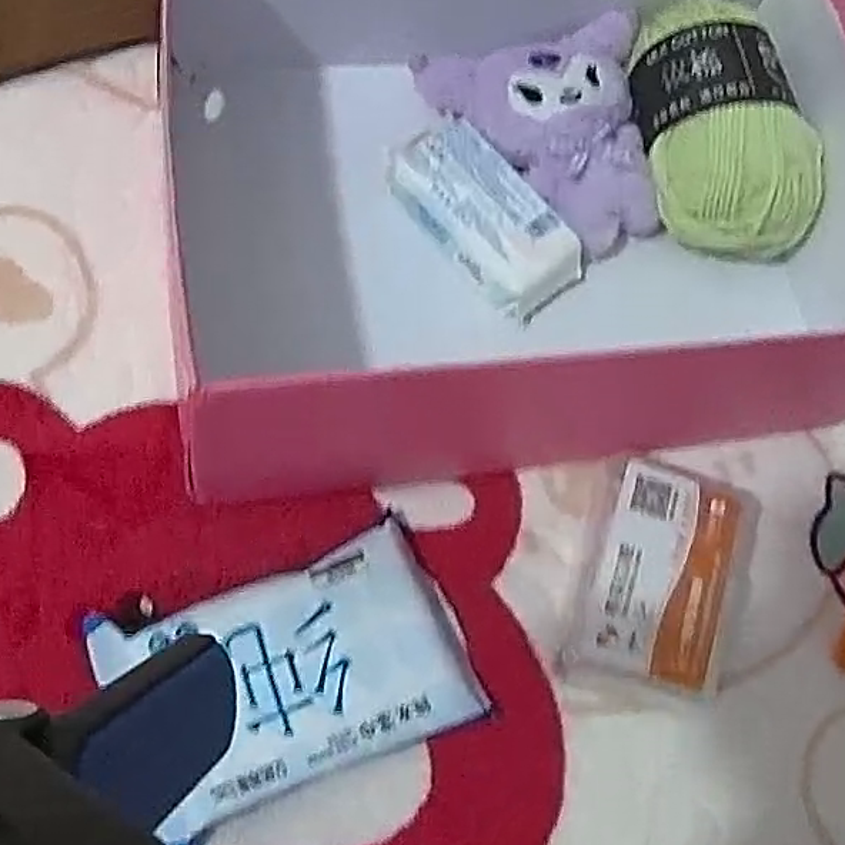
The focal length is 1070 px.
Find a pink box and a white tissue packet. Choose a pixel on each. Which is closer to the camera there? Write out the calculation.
Pink box: at (326, 383), depth ≈ 29.1 cm
White tissue packet: at (350, 653), depth ≈ 35.2 cm
Compare the depths: 29.1 < 35.2
Closer: pink box
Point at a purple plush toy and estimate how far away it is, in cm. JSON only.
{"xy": [548, 106], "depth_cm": 44.9}
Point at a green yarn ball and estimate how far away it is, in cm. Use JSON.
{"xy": [738, 170], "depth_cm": 43.4}
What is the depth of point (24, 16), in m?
0.388
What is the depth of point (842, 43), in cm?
44.2
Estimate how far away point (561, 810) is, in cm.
36.7
